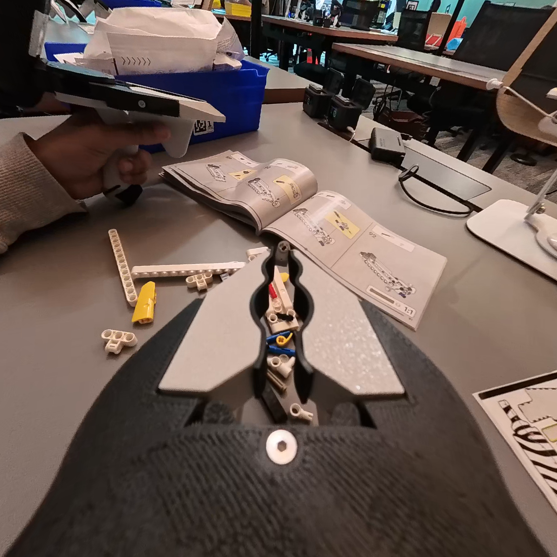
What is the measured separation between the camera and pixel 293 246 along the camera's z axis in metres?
0.265

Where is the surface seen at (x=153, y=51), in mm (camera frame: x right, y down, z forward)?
(-158, -289, 315)

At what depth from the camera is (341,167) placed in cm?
43.7

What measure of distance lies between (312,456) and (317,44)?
8.856ft

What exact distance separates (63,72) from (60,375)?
22.9cm

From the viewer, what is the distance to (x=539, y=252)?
315mm

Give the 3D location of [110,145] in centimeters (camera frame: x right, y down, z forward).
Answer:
(-15.9, -12.9, 24.0)

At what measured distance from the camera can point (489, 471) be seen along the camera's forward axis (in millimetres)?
50

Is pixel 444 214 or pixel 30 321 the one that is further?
pixel 444 214

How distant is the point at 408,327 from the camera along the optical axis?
225mm

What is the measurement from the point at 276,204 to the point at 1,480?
0.291 m

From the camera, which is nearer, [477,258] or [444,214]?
[477,258]

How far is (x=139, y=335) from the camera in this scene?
19.8cm

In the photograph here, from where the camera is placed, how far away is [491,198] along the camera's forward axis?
41.1 centimetres

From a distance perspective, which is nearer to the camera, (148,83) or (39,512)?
(39,512)

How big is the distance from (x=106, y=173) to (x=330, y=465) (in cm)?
32.9

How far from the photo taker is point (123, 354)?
0.617ft

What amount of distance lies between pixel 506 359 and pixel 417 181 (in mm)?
325

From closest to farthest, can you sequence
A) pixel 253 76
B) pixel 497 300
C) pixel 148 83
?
pixel 497 300 → pixel 148 83 → pixel 253 76

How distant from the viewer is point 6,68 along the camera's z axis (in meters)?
0.189

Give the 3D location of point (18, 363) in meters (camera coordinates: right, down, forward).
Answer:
(-0.176, 0.057, 0.177)

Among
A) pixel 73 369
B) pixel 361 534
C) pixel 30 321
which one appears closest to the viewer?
pixel 361 534

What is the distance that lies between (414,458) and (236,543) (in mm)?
34
